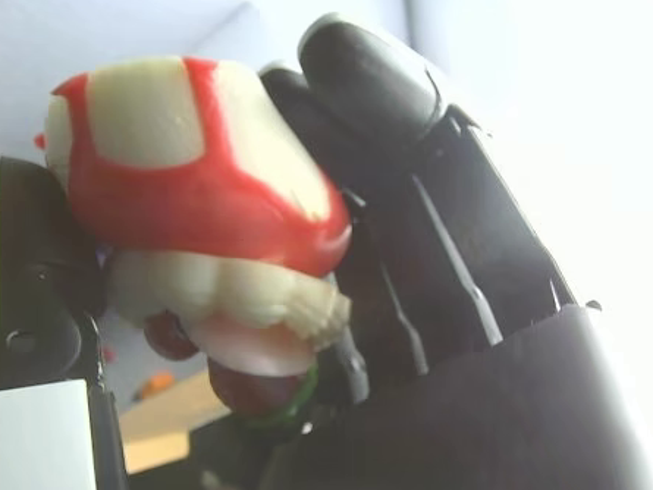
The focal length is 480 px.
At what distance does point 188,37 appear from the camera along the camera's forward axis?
12.26 inches

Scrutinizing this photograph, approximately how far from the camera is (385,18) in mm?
412

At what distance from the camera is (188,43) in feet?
1.033

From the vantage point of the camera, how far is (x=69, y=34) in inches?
10.54

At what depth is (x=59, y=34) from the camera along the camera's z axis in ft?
0.865
